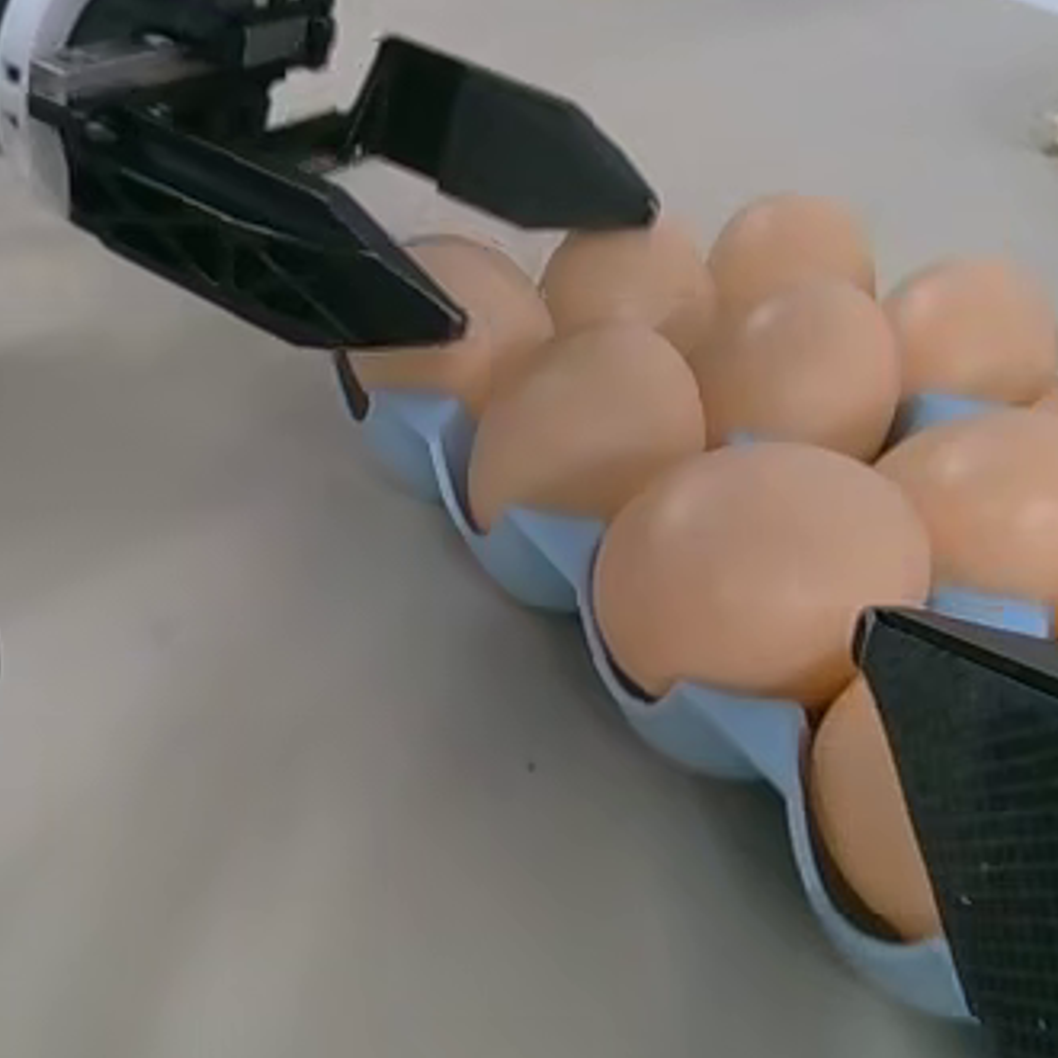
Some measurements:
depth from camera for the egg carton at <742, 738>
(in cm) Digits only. 17.3
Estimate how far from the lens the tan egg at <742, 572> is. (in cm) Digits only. 17.5
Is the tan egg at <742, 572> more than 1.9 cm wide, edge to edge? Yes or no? Yes
